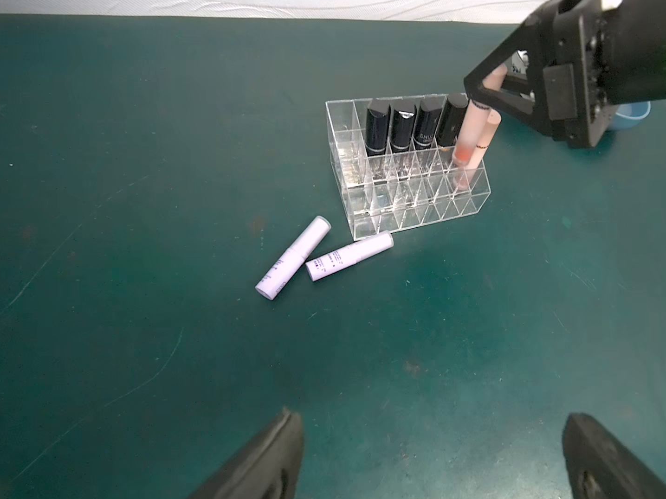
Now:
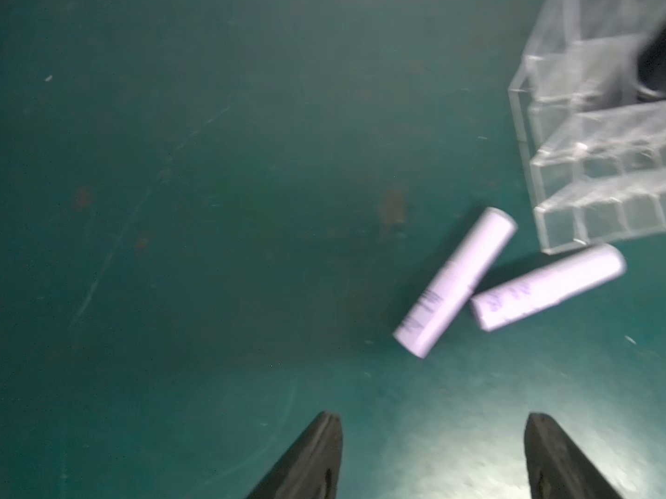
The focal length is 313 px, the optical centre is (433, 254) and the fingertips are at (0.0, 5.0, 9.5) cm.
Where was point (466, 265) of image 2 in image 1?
[301, 245]
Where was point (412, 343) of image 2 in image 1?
[266, 288]
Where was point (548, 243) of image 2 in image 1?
[356, 235]
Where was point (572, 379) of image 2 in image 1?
[373, 306]
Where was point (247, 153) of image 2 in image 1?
[157, 200]
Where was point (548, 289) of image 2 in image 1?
[350, 255]
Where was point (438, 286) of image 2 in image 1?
[283, 257]
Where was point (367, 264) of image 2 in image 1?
[238, 253]
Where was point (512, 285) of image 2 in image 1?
[329, 254]
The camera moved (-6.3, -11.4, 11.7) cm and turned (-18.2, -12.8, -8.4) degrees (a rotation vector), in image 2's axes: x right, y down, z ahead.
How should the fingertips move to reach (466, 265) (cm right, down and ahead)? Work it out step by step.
Same point in image 1: (301, 245)
Lens distortion: small
With the camera's turn undone = (301, 245) rotated by (18.2, 12.8, 8.4) degrees = (382, 130)
Disparity in y = 130 - 265 = -135 px
Pixels from centre = 130 - 254 = -124 px
Depth = (focal length * move down - pixels from centre * move ahead) / disparity = (313 * (-11.4) - (-124) * 11.7) / (-135) = (-3568.2 - (-1450.8)) / (-135) = -2117.4 / (-135) = 15.7 cm
Right of the camera = (x - centre x) * depth / focal length = (466 - 433) * 15.7 / 313 = 1.7 cm
Down from the camera = (y - centre y) * depth / focal length = (265 - 254) * 15.7 / 313 = 0.6 cm
Offset = (right, down, depth) - fingertips = (1.7, 0.6, 15.7) - (0.0, 5.0, 9.5) = (1.7, -4.4, 6.2) cm
Between the fingers? no
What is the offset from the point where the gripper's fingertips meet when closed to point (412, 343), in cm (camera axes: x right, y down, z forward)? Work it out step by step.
Same point in image 1: (266, 288)
Lens distortion: small
With the camera's turn undone = (266, 288) rotated by (18.2, 12.8, 8.4) degrees = (349, 170)
Disparity in y = 170 - 343 = -173 px
Pixels from centre = 170 - 254 = -84 px
Depth = (focal length * move down - pixels from centre * move ahead) / disparity = (313 * (-11.4) - (-84) * 11.7) / (-173) = (-3568.2 - (-982.8)) / (-173) = -2585.4 / (-173) = 14.9 cm
Right of the camera ≈ -1.0 cm
Down from the camera ≈ 4.0 cm
Offset = (right, down, depth) - fingertips = (-1.0, 4.0, 14.9) - (0.0, 5.0, 9.5) = (-1.0, -1.0, 5.4) cm
Between the fingers? no
